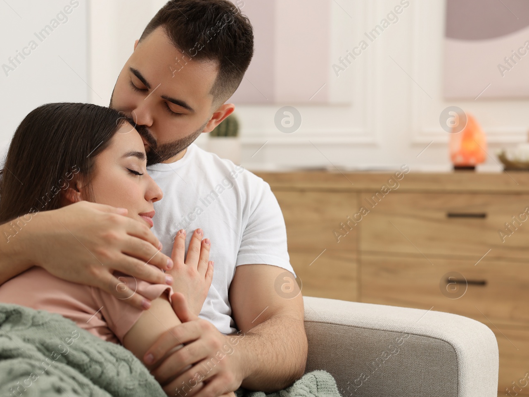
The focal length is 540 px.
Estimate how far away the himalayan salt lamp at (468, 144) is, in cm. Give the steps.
Opposite edges: (467, 112), (467, 167)
Actual size ~ 24.5 cm
Size in pixels = 167 - 112 = 55 px
Depth = focal length * actual size / size in pixels = 540 * 24.5 / 55 = 240.5 cm
